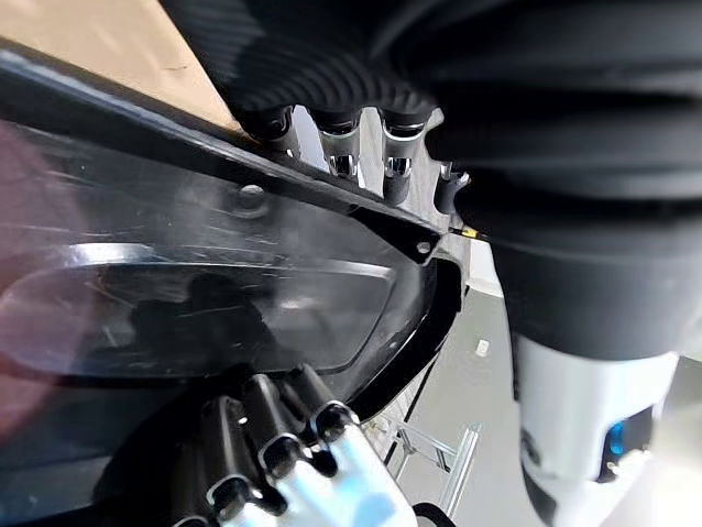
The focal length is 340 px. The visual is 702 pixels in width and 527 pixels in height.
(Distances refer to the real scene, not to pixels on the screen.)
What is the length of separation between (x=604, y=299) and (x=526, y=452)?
51 millimetres

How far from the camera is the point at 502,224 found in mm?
63

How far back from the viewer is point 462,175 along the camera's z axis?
0.17 m

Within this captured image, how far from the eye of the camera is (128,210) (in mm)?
99

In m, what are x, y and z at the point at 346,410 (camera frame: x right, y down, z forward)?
(-0.002, 0.049, 0.111)

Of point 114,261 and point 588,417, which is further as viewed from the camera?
point 114,261

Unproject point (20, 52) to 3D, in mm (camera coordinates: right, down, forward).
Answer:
(-66, -42, 71)

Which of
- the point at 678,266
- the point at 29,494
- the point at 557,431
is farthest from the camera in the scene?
the point at 29,494

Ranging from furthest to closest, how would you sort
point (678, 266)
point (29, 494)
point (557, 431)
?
point (29, 494), point (557, 431), point (678, 266)

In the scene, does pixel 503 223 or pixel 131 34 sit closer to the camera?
pixel 503 223

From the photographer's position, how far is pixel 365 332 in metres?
0.21

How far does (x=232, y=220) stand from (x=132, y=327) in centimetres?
4.6

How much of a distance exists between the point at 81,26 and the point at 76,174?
3.5 centimetres

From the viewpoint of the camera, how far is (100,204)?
0.308 ft

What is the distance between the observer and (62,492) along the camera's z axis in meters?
0.11

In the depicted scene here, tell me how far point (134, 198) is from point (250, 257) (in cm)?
4.2

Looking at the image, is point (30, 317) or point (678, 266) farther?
point (30, 317)

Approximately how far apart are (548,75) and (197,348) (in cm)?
13.0

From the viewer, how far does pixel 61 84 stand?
3.05 inches

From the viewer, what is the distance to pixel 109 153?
0.299ft

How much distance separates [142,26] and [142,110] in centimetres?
2.6

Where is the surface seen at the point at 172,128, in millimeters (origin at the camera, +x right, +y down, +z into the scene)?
(-47, -36, 95)

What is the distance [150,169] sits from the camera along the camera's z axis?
0.10 meters
